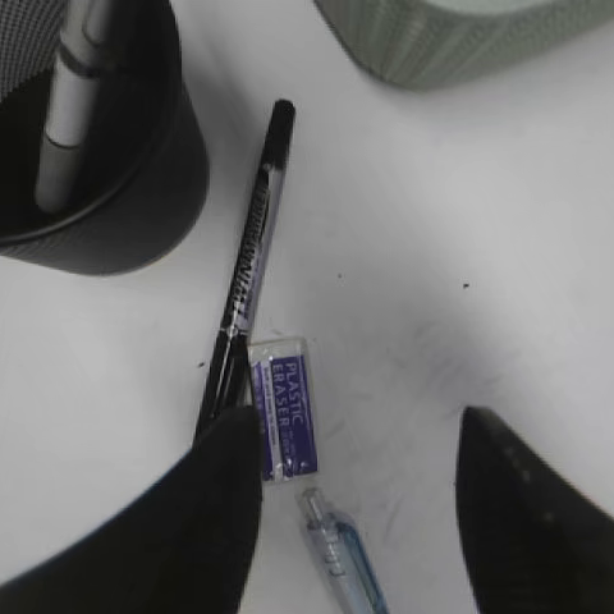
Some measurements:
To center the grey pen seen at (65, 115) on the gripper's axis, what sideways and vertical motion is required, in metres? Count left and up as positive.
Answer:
+0.076, +0.057
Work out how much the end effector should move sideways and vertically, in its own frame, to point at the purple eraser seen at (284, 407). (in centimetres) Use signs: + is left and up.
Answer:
+2.5, -4.7
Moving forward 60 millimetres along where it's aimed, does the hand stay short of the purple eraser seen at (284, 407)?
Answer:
yep
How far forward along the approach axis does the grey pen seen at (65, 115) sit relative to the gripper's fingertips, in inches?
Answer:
2.7
